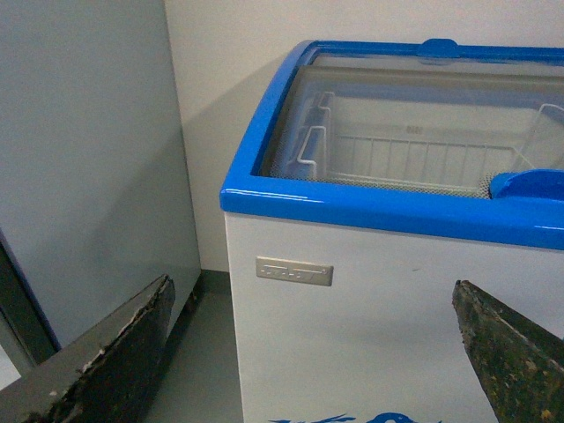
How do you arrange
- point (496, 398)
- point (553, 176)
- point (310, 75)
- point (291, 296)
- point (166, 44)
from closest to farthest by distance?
1. point (496, 398)
2. point (553, 176)
3. point (291, 296)
4. point (310, 75)
5. point (166, 44)

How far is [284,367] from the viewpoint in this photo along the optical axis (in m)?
0.408

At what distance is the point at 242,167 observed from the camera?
32.2 cm

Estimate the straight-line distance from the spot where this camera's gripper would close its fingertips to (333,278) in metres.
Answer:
0.231

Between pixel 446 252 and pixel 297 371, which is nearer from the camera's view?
pixel 446 252

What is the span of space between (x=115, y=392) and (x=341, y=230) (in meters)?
0.242

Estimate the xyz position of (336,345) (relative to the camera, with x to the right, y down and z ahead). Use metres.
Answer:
(0.058, 0.137, 0.372)

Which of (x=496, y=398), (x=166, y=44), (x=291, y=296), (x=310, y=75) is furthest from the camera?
(x=166, y=44)

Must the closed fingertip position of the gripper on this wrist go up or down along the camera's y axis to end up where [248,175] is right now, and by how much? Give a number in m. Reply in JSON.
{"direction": "up", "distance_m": 0.058}

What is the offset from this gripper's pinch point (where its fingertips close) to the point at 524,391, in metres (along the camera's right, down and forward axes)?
(0.043, 0.016, -0.027)

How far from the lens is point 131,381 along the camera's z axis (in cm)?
7.8

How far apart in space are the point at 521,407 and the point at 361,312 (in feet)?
0.892

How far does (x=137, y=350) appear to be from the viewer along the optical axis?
80 mm

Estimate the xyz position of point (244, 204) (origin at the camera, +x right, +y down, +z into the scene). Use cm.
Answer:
(-3.2, -1.1, 30.2)

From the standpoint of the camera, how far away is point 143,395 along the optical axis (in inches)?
3.35

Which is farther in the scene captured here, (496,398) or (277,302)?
(277,302)

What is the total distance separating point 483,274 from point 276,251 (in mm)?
178

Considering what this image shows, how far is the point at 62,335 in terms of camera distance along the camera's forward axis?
55.7cm

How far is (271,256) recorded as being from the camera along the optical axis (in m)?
0.327

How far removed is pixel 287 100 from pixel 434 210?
276mm

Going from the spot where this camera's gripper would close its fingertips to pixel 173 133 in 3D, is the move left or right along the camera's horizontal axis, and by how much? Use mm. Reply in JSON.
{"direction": "left", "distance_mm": 273}

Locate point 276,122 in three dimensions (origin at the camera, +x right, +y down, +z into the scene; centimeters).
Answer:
(-0.6, -11.1, 41.4)

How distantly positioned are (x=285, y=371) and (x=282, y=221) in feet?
0.675

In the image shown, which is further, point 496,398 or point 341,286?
point 341,286

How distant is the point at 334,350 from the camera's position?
376 millimetres

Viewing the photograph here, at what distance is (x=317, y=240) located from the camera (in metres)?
0.307
